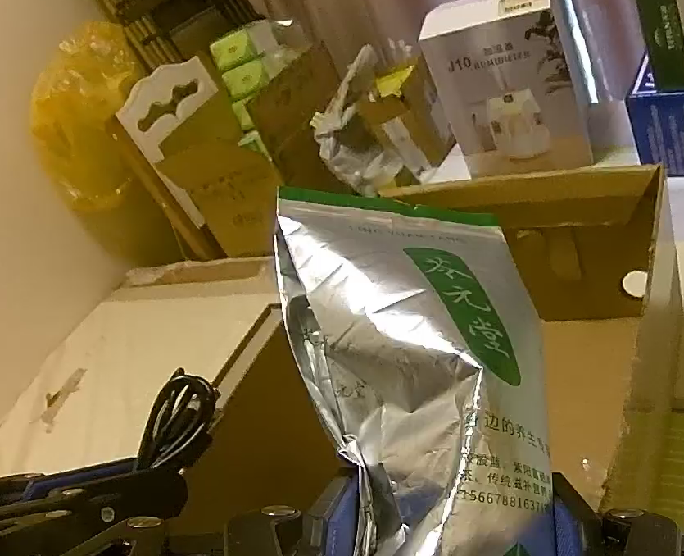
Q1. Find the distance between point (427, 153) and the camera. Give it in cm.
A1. Roughly 120.6 centimetres

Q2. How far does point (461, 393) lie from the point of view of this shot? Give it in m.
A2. Roughly 0.124 metres

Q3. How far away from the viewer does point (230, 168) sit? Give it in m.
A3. Roughly 1.265 metres

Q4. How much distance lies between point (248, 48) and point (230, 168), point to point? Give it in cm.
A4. Roughly 36.9 centimetres

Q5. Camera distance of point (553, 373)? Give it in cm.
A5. Roughly 41.4 centimetres

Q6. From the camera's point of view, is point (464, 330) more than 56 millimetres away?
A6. Yep

